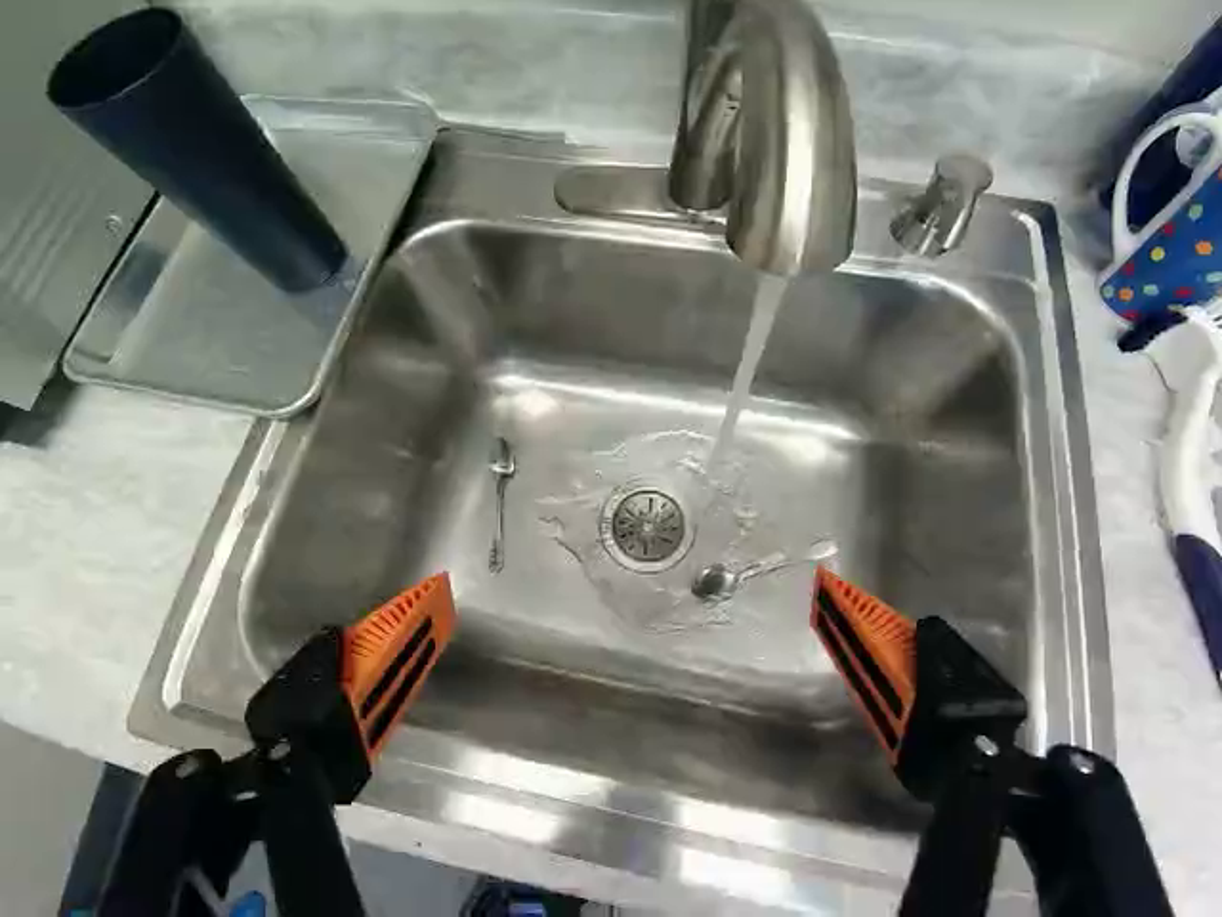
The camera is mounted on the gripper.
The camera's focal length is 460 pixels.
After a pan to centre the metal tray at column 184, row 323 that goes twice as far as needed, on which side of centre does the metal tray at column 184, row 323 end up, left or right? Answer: right
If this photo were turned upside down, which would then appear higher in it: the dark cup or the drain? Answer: the drain
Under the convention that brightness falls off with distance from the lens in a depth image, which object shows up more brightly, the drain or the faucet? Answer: the faucet
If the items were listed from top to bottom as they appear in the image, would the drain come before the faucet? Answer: no
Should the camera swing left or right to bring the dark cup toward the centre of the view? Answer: left
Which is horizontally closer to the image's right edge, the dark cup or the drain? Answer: the drain
